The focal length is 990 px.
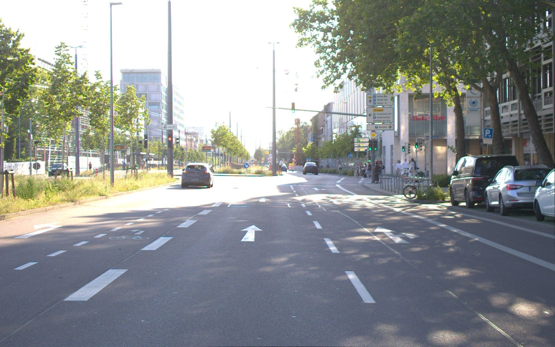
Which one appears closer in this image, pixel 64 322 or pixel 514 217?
pixel 64 322

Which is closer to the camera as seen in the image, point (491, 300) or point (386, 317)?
point (386, 317)

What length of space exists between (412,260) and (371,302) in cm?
507

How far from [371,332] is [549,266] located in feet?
22.9

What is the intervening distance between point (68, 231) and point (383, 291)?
10020 millimetres

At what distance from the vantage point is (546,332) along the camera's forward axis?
8.98m

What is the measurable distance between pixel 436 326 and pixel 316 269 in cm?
473

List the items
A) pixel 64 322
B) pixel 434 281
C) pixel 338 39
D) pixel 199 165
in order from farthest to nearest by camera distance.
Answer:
pixel 199 165 > pixel 338 39 > pixel 434 281 > pixel 64 322

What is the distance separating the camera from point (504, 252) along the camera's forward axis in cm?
1710

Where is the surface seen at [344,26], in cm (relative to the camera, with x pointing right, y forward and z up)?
(365, 5264, 759)

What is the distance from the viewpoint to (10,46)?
29.6 m

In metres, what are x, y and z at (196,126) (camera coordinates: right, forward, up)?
(-5.97, 74.61, 3.24)

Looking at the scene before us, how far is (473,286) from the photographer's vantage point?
12.4 meters

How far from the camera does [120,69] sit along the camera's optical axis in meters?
45.4

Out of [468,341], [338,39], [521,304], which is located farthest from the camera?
[338,39]

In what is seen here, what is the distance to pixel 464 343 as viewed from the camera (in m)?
8.23

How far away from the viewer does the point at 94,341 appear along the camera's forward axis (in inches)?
326

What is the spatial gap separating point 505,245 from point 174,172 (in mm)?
51101

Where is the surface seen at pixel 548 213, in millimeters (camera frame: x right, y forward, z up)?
(7145, 25912, -1133)

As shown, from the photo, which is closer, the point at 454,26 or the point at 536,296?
the point at 536,296

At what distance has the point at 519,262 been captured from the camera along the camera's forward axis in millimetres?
15443

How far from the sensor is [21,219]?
77.8 feet

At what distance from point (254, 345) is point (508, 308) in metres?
3.46
